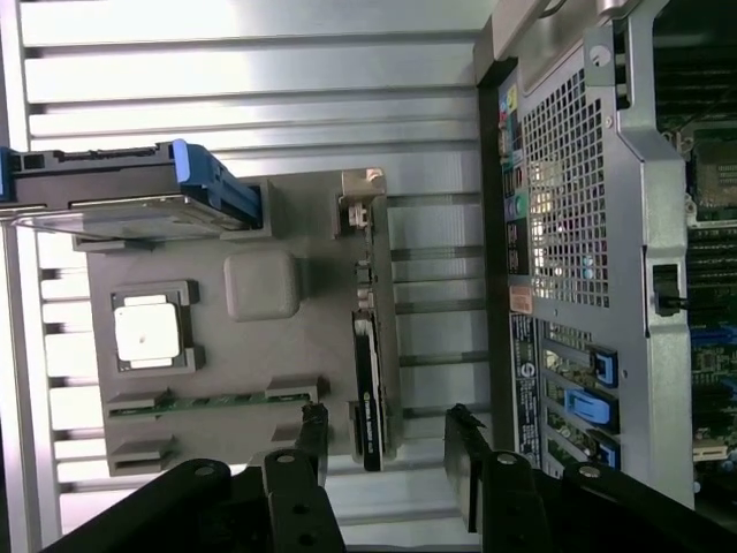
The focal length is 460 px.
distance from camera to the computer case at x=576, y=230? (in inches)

about 8.8 inches

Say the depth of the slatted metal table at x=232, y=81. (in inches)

about 13.0 inches

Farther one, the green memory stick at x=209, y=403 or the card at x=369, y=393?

the green memory stick

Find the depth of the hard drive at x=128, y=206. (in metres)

about 0.183 metres

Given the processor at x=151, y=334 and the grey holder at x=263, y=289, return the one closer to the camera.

the grey holder

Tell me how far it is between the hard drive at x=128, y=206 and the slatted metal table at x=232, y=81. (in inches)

about 7.4 inches

